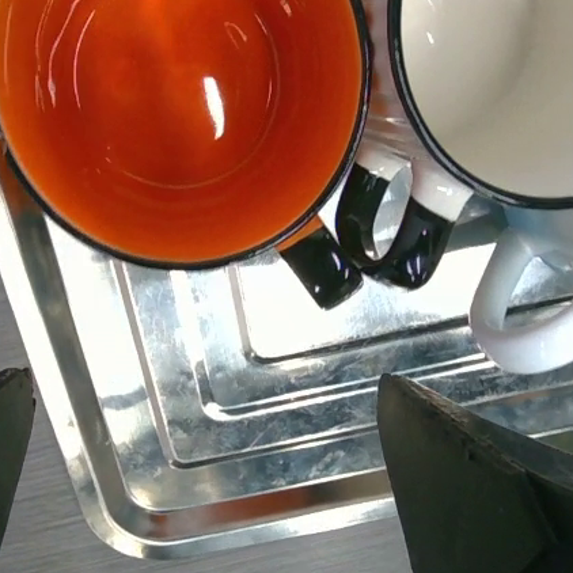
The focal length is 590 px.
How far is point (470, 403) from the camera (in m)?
0.27
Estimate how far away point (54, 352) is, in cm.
23.8
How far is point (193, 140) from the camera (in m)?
0.21
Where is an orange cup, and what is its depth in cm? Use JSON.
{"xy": [178, 91], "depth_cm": 20.7}
